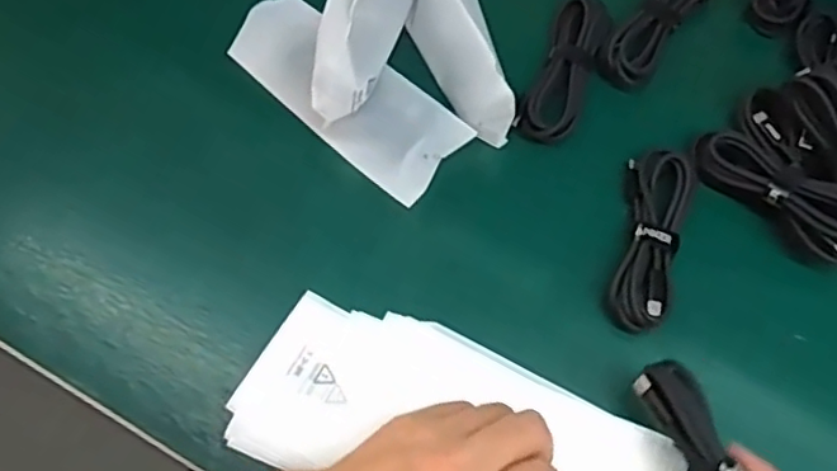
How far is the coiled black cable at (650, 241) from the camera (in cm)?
42.6
